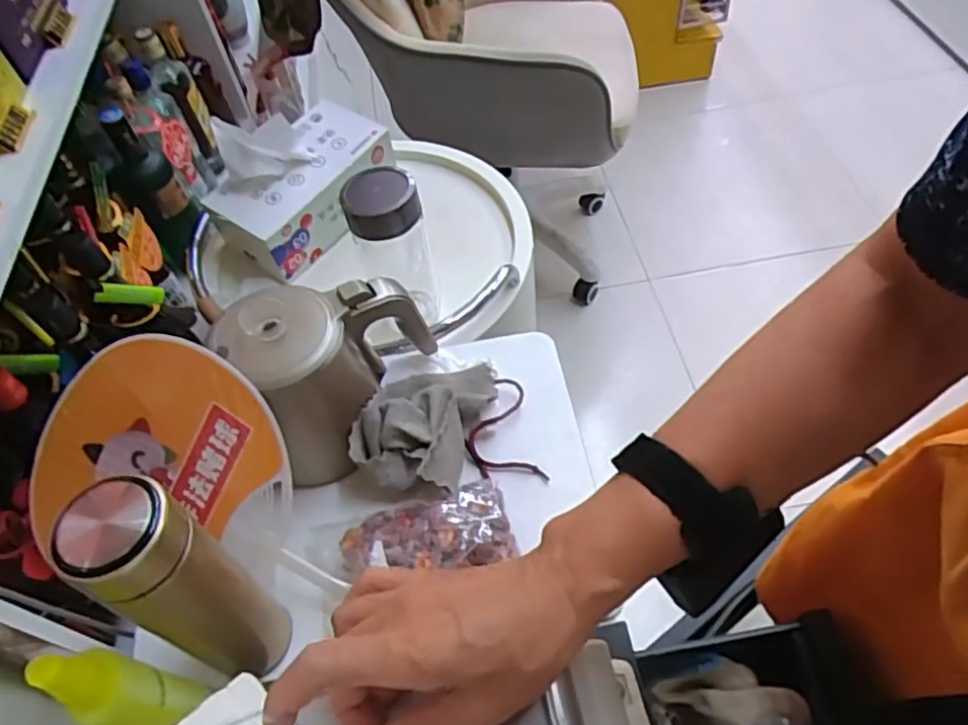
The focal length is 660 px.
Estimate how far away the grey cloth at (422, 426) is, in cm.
60.5
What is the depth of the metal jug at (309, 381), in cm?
58.2
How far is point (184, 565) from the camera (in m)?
0.404
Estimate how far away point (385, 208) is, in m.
0.649
